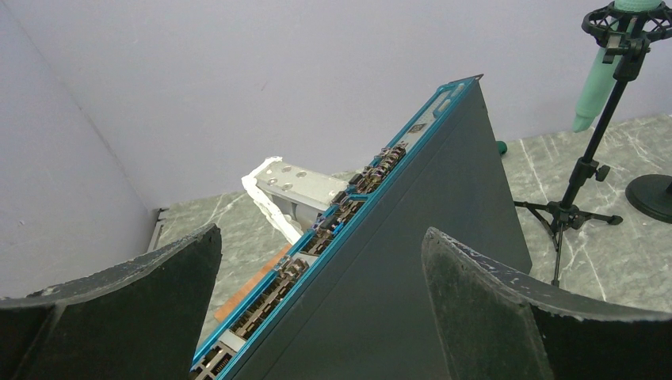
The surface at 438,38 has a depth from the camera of 584 millimeters.
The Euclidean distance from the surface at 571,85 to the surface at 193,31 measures 710 millimeters.
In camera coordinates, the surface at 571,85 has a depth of 676 millimeters.
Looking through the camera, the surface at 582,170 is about 449 millimeters away.
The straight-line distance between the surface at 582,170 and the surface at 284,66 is 475 millimeters.
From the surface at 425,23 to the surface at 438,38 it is 37 millimeters.
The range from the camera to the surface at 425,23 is 566 millimeters.
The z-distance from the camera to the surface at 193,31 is 531 millimeters.
